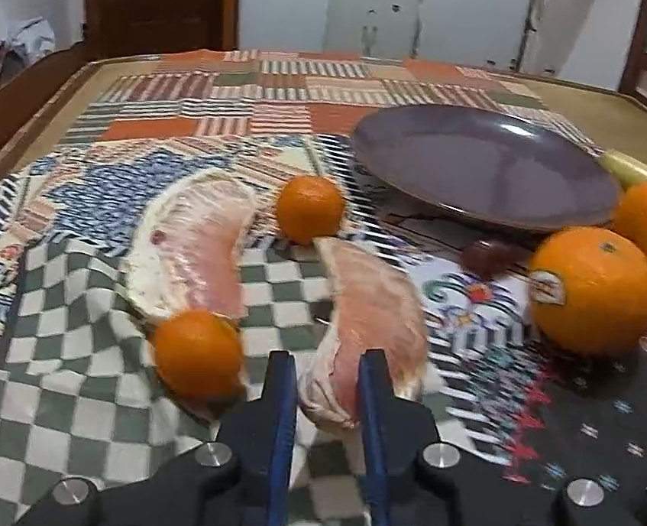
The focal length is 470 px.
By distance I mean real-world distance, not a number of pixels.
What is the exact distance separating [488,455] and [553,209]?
7.28 inches

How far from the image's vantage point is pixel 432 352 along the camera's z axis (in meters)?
0.190

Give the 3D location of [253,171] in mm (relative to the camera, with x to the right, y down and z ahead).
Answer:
(-48, -62, 313)

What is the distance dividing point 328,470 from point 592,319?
115 millimetres

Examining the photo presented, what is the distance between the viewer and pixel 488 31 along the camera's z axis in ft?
6.677

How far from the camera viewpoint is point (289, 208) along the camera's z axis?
0.758 feet

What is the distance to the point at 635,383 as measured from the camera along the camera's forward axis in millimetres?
173

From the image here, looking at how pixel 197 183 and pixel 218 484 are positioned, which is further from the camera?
pixel 197 183

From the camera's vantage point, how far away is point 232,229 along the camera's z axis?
0.773 ft

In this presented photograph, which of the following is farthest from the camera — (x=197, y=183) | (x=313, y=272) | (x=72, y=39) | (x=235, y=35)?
(x=72, y=39)

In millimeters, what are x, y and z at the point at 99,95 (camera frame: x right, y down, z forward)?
(-518, -382, 946)

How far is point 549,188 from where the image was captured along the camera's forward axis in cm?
30.1

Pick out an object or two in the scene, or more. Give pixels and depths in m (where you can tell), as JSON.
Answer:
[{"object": "wide dark purple plate", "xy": [482, 170], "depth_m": 0.316}, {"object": "pale pink peeled pomelo segment", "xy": [374, 310]}]

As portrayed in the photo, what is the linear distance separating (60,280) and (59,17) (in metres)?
2.700

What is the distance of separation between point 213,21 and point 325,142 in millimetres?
2472

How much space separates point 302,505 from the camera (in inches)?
5.19

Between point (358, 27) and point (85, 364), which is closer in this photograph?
point (85, 364)

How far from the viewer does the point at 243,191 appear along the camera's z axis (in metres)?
0.262
